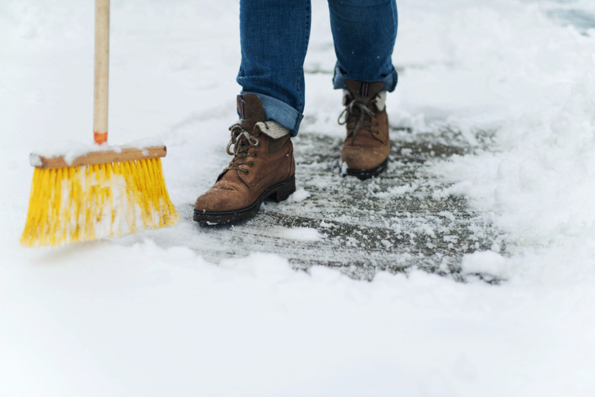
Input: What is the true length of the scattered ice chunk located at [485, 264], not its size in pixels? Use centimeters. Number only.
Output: 8.4
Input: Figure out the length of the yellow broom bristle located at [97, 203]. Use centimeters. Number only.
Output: 24.9
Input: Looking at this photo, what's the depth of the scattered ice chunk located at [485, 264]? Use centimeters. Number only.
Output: 100.4
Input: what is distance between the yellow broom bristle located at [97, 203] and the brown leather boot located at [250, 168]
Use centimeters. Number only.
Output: 34.0
